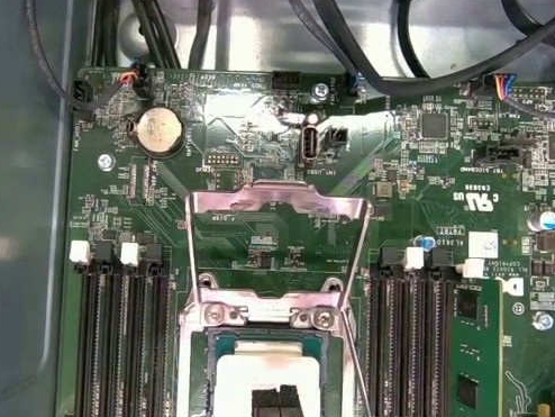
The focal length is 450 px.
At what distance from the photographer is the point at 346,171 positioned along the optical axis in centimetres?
20.1

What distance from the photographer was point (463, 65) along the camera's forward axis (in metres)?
0.22

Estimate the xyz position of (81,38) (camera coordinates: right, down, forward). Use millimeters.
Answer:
(-91, -79, 203)

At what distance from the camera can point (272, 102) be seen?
0.20 m

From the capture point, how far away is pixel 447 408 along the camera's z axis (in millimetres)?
187

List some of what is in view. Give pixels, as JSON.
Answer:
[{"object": "cpu cover", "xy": [276, 200]}]

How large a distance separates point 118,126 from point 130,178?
0.95 inches

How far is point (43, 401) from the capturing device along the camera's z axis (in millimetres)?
175

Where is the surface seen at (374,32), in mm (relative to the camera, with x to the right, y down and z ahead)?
(47, -86, 224)

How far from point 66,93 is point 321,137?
0.355ft

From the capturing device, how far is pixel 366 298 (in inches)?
7.64

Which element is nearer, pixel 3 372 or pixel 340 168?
pixel 3 372

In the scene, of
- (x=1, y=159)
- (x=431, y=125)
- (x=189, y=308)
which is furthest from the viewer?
(x=431, y=125)

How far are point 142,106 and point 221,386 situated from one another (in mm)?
126

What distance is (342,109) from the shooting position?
8.04 inches

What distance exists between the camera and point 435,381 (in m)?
0.19

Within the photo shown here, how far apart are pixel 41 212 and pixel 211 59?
4.24 inches

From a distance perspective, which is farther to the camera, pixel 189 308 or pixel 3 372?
pixel 189 308
